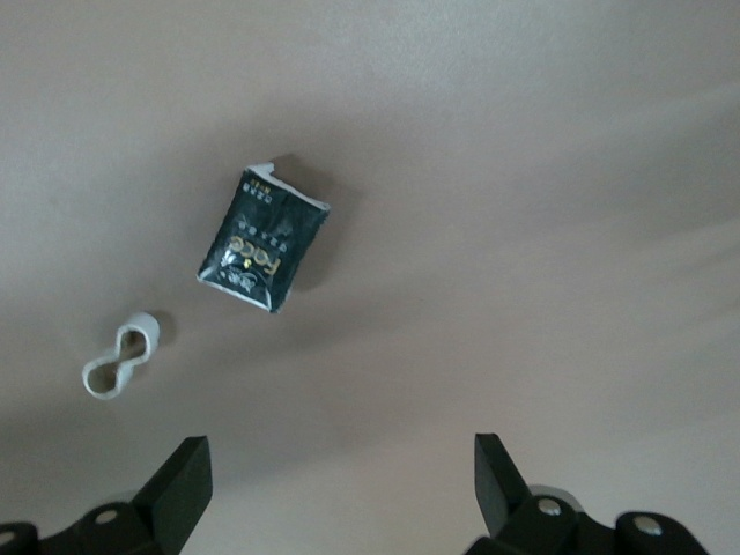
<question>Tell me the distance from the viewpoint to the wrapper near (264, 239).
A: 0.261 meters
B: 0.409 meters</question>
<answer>A: 0.261 meters</answer>
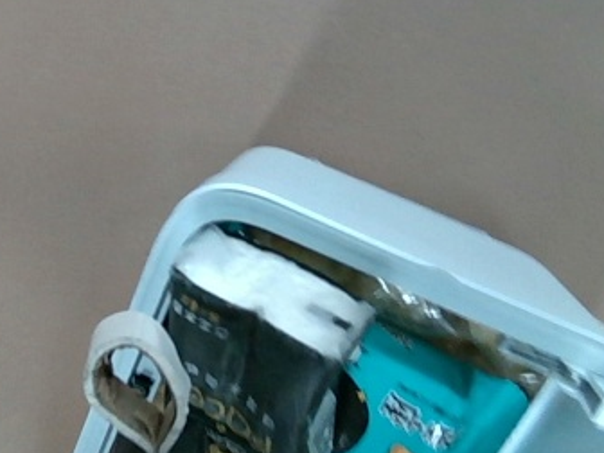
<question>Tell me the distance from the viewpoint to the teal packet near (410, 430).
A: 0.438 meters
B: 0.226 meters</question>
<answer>B: 0.226 meters</answer>
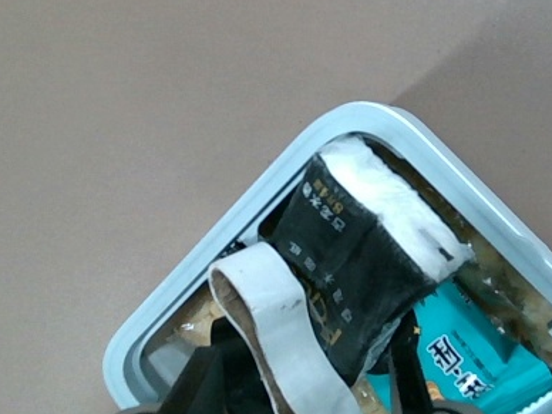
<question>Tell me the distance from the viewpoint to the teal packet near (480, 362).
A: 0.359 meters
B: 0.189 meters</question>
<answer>B: 0.189 meters</answer>
